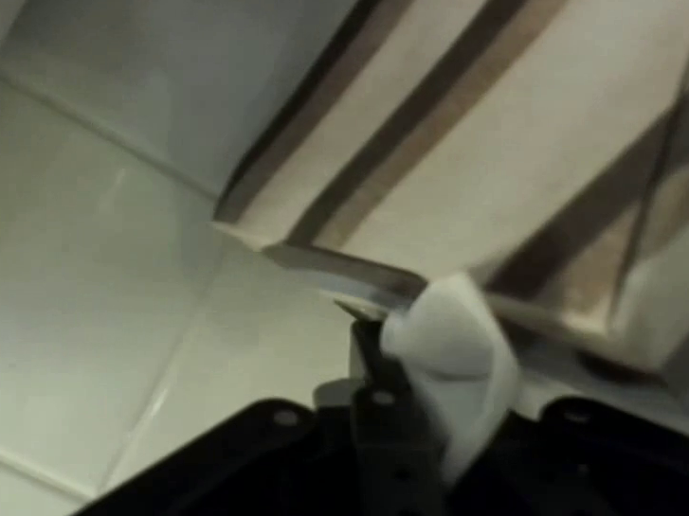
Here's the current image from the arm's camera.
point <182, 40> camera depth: 22.9 cm
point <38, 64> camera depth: 21.3 cm
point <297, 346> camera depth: 24.4 cm
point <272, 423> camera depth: 11.5 cm
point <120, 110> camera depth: 22.2 cm
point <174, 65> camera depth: 22.8 cm
